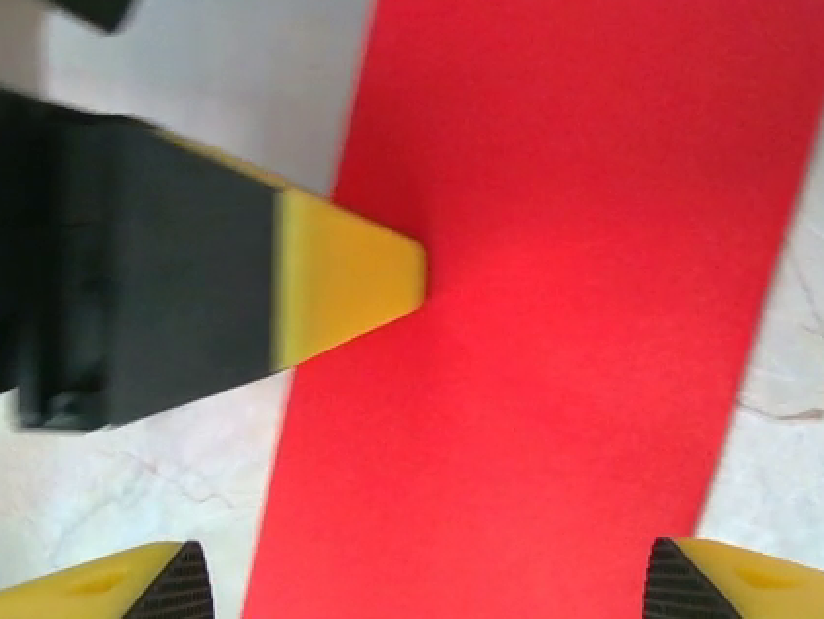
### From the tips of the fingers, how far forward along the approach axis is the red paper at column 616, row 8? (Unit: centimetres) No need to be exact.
11 centimetres from the fingertips.

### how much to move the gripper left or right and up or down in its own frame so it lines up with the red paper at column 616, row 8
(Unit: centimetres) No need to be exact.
Move the gripper 4 centimetres right and 5 centimetres up.

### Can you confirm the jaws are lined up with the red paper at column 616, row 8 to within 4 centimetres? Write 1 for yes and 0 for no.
0

